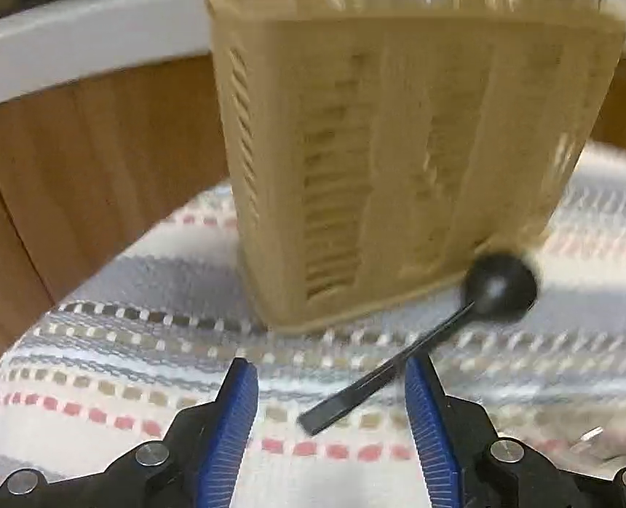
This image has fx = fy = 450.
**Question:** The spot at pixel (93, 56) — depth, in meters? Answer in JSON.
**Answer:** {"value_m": 0.272}

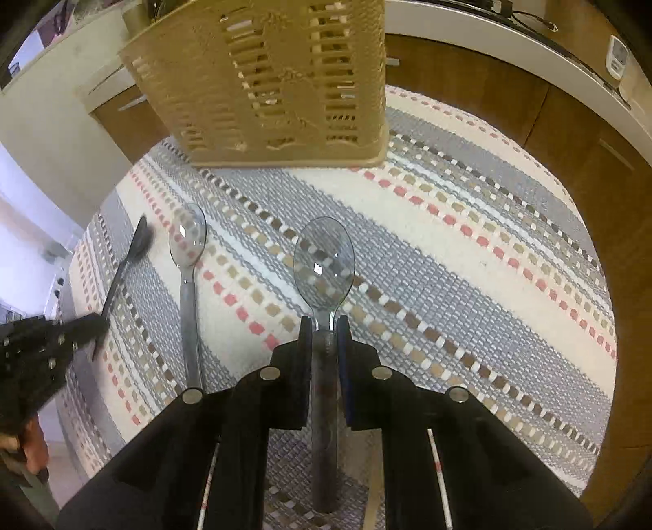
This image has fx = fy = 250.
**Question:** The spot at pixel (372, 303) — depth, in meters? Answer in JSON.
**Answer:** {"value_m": 0.135}

